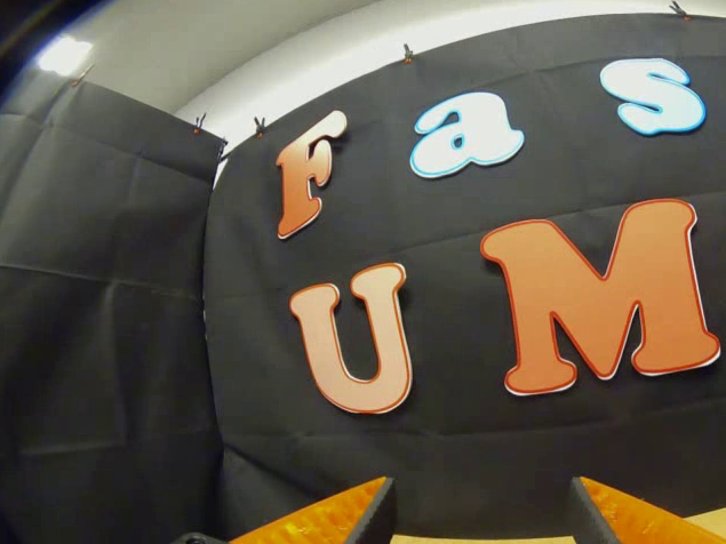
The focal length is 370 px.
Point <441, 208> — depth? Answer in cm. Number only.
69.6
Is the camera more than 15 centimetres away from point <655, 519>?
No.
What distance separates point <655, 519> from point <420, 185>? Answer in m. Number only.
0.735
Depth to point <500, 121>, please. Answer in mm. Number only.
664
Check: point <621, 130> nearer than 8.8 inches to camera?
No.
